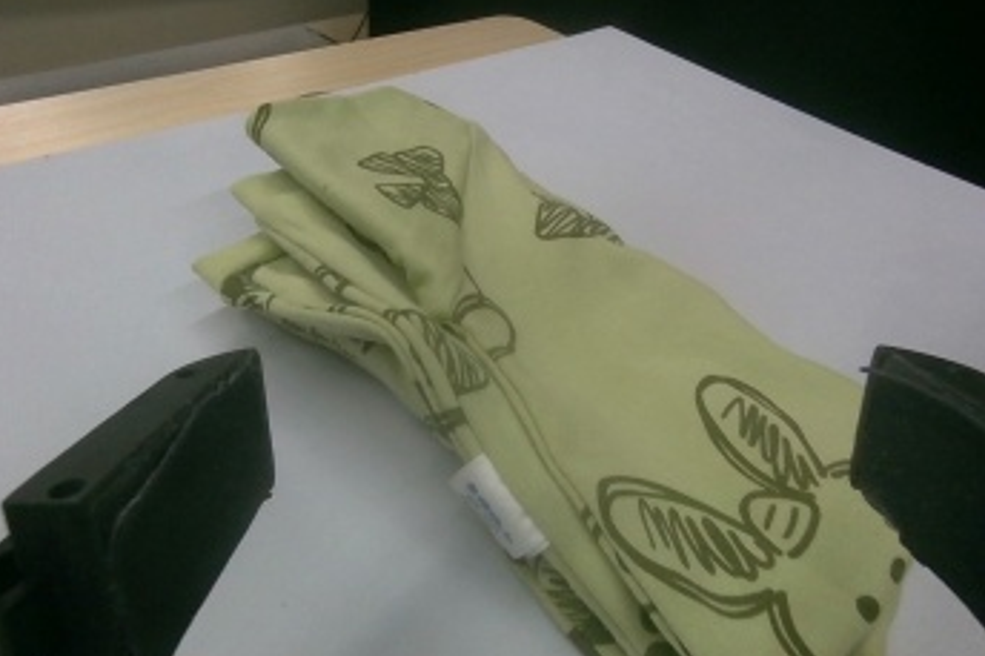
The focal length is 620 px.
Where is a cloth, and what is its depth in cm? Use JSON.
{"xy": [576, 345], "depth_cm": 19.0}
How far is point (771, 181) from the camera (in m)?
0.333
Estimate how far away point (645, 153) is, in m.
0.335
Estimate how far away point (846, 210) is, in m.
0.323
